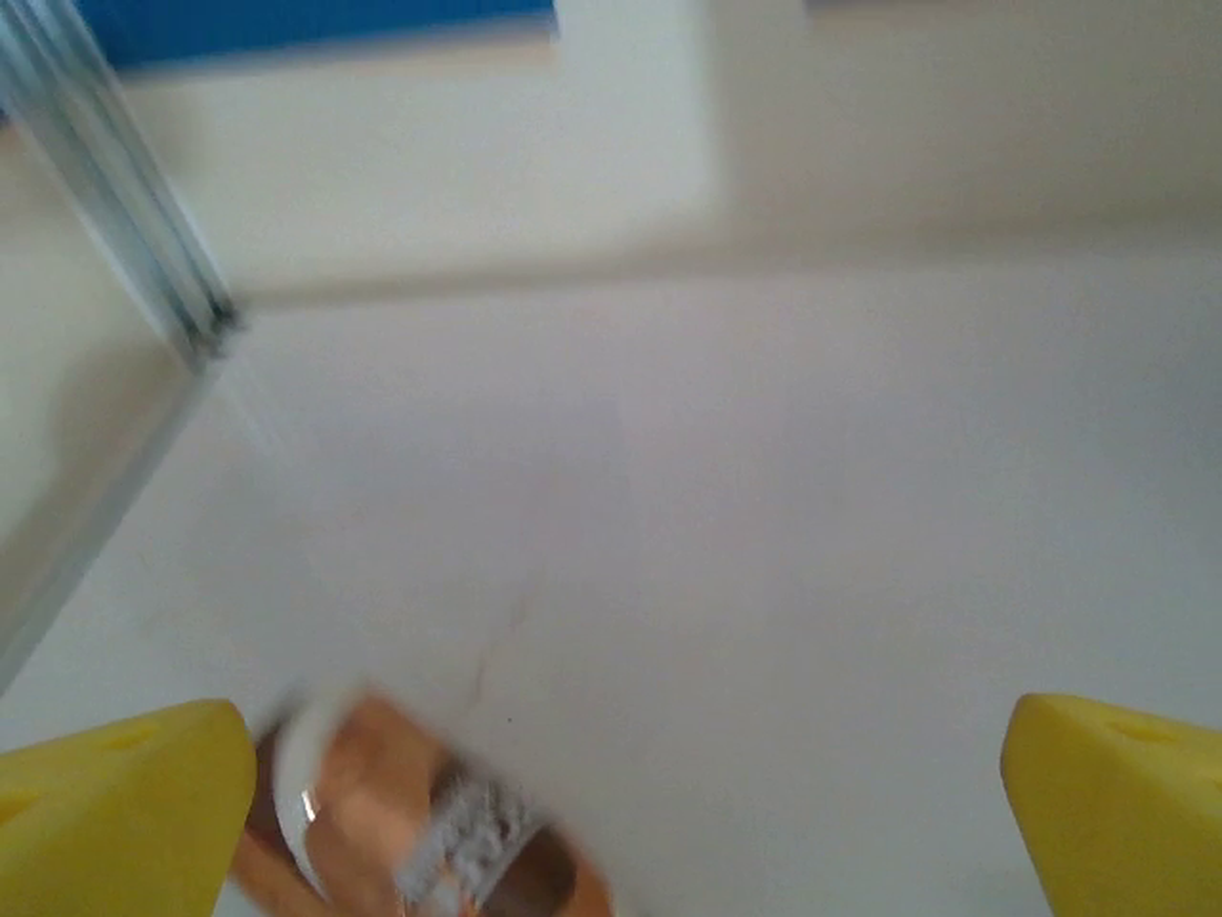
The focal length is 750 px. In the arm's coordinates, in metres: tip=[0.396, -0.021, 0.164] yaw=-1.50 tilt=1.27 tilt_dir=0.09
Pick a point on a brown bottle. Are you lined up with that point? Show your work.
Brown bottle: pixel (413, 841)
Going straight down, the gripper lands: below the image
Error right in the image ≈ -0.059 m
Error up in the image ≈ 0.023 m
Image right, in the arm's axes = (cos(yaw), sin(yaw)) = (cos(-1.50), sin(-1.50)) = (0.071, -0.997)
Image up, in the arm's axes = (-sin(yaw), cos(yaw)) = (0.997, 0.071)
Move = error right × image right + error up × image up = -0.059 × (0.071, -0.997) + 0.023 × (0.997, 0.071) = (0.019, 0.060) m
Goal = tip + move = (0.396, -0.021) + (0.019, 0.060) = (0.415, 0.039) m
Length of the move = √(0.019² + 0.060²) = 0.063 m
Lined up (within 0.02 m)? 0.063 ≥ 0.02, so no
